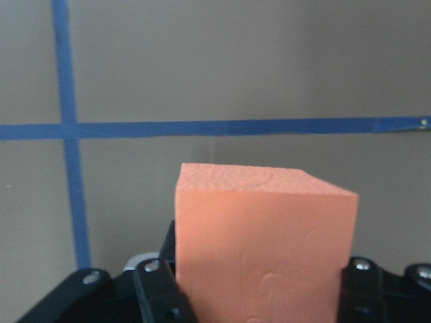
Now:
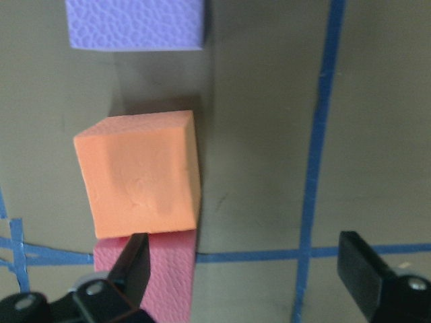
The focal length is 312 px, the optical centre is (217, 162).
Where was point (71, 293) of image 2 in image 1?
on the gripper
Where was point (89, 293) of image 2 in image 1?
on the gripper
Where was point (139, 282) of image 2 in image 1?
on the gripper
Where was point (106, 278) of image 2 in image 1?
on the gripper
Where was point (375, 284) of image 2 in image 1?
on the gripper
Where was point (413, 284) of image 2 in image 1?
on the gripper
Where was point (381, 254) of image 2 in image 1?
out of view
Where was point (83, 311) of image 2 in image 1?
on the gripper
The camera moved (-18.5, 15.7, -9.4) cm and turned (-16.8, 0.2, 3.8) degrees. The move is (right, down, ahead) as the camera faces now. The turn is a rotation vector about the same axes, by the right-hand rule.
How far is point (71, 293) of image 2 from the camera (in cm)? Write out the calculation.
Match in image 1: it moves with the camera, so can't triangulate
Estimated depth ≈ 10.0 cm
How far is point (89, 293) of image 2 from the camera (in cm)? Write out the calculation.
Match in image 1: it moves with the camera, so can't triangulate
Estimated depth ≈ 9.4 cm
